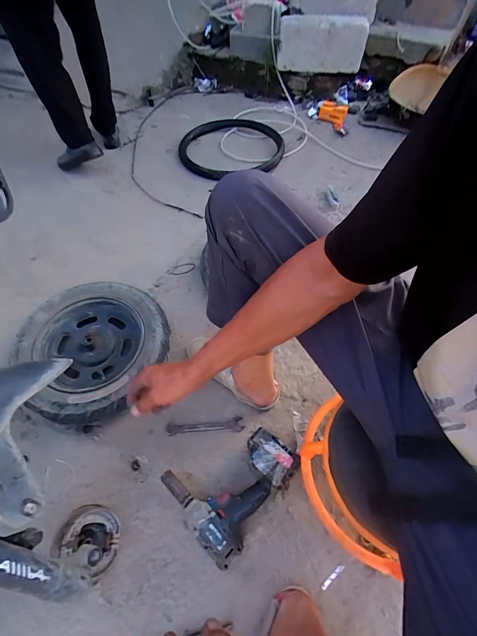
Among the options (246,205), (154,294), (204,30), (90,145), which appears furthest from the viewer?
(204,30)

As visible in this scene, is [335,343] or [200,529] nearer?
[335,343]

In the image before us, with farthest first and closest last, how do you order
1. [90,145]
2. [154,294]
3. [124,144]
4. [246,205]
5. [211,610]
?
[124,144], [90,145], [154,294], [211,610], [246,205]

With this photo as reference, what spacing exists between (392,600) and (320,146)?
1.56 metres

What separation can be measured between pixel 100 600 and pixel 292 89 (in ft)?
6.79

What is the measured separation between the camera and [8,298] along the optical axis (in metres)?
0.93

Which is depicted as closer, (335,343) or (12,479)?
(12,479)

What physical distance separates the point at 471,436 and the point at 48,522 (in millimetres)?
734

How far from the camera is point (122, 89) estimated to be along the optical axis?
1.46m

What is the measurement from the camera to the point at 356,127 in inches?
59.86

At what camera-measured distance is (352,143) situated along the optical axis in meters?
1.43

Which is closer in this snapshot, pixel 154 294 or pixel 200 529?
pixel 200 529

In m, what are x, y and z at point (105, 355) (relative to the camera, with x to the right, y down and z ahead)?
(-0.336, 0.095, 0.789)

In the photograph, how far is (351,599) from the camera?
0.57m

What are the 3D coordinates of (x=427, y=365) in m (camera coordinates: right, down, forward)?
(0.188, 0.048, 0.311)

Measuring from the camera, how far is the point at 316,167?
134.3cm

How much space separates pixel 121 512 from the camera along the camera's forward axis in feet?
2.11

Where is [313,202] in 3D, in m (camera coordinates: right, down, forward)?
(0.292, -0.445, 1.206)

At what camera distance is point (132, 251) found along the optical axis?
1.08 m

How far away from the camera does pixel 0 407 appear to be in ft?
1.18

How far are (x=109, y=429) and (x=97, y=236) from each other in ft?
2.19

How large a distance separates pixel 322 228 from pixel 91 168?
0.97 metres

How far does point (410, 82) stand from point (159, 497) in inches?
77.30
